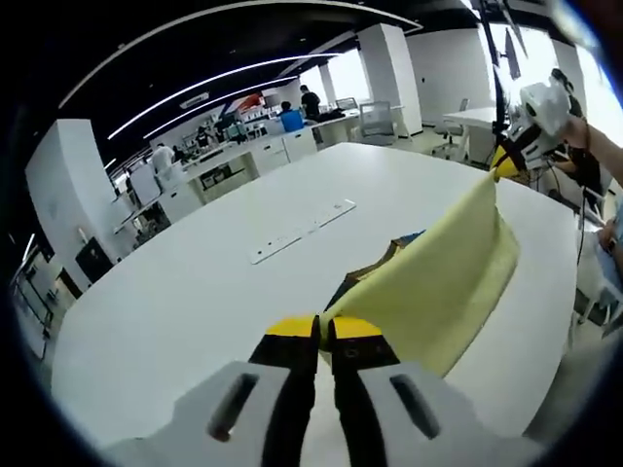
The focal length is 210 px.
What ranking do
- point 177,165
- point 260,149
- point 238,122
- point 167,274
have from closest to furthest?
point 167,274
point 177,165
point 260,149
point 238,122

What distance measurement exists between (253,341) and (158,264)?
558mm

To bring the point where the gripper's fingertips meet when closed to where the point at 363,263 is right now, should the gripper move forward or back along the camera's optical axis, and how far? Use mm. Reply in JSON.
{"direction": "forward", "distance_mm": 241}

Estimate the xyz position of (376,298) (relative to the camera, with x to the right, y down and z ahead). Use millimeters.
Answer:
(37, 46, 131)

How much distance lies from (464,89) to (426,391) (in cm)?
497.0

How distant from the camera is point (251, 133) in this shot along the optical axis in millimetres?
4627

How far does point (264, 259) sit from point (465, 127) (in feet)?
8.005

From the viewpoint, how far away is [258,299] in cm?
35.4

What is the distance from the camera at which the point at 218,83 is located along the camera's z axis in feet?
13.400

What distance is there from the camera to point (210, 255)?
1.694 feet

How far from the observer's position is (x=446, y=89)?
10.138 ft

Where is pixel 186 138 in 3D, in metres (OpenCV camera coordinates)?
(-3.927, -2.669, 4.640)

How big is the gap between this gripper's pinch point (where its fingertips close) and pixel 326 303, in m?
0.203

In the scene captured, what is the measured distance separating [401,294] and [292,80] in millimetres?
7487

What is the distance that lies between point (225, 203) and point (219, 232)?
0.247m

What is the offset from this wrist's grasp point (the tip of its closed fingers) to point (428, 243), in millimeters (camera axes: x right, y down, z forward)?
(91, -39, 28)

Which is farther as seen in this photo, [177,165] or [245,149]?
[245,149]

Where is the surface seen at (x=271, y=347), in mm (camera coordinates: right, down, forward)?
(-22, 51, 77)

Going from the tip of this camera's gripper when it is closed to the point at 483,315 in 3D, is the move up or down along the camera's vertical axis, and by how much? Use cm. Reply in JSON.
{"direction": "down", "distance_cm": 6.8}

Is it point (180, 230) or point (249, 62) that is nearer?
point (180, 230)

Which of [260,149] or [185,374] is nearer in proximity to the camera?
[185,374]

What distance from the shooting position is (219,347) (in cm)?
27.6

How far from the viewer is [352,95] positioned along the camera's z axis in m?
4.640

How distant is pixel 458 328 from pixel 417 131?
473.8 centimetres

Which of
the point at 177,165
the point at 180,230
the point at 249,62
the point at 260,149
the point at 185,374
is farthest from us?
the point at 249,62

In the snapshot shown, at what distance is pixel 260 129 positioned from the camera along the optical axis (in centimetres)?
461.4

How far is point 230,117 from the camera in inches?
187.63
